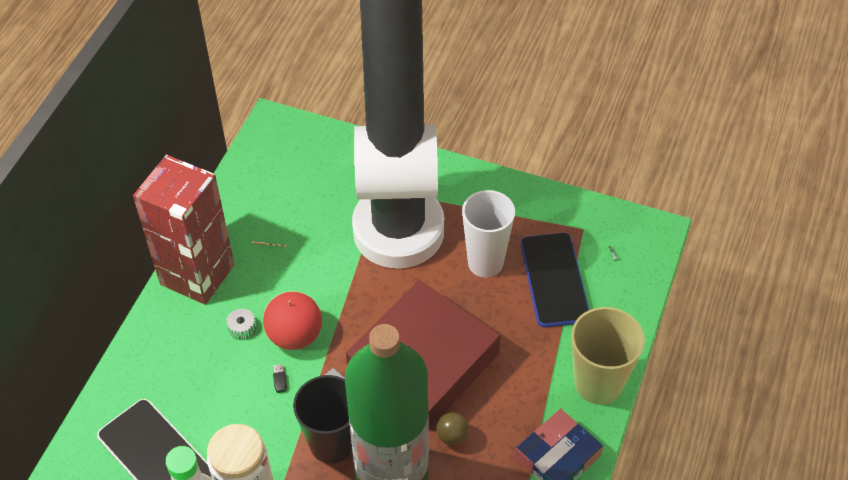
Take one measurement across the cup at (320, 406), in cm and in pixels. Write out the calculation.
Real size ≈ 10.8 cm
Edge pixels: (317, 376), (326, 462)
Size in pixels = √((326 - 317)² + (462 - 376)²) = 86 px
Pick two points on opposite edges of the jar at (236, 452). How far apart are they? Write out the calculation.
Real size ≈ 6.4 cm
Edge pixels: (208, 452), (267, 452)
Size in pixels = 267 - 208 = 59 px
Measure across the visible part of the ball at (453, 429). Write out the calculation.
Real size ≈ 3.8 cm
Edge pixels: (453, 413), (453, 445)
Size in pixels = 445 - 413 = 32 px
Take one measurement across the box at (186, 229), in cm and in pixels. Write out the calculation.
Real size ≈ 10.1 cm
Edge pixels: (146, 238), (225, 221)
Size in pixels = √((225 - 146)² + (238 - 221)²) = 81 px
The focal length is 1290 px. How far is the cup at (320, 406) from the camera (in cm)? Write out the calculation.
Depth = focal length × real size / size in pixels = 1290 × 10.8 / 86 = 162.0 cm
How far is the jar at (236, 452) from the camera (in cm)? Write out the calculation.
Depth = focal length × real size / size in pixels = 1290 × 6.4 / 59 = 139.9 cm
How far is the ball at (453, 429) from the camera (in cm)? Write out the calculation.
Depth = focal length × real size / size in pixels = 1290 × 3.8 / 32 = 153.2 cm
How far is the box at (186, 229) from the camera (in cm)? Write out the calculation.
Depth = focal length × real size / size in pixels = 1290 × 10.1 / 81 = 160.9 cm
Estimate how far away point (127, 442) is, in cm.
157.4
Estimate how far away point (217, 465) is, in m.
1.40
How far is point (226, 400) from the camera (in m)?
1.62
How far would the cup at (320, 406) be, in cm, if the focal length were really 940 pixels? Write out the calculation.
Depth = focal length × real size / size in pixels = 940 × 10.8 / 86 = 118.0 cm
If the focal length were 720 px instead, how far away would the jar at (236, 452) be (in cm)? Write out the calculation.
Depth = focal length × real size / size in pixels = 720 × 6.4 / 59 = 78.1 cm
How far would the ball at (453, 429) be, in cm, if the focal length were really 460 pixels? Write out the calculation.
Depth = focal length × real size / size in pixels = 460 × 3.8 / 32 = 54.6 cm
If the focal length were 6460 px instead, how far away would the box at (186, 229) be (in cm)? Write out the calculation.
Depth = focal length × real size / size in pixels = 6460 × 10.1 / 81 = 805.5 cm
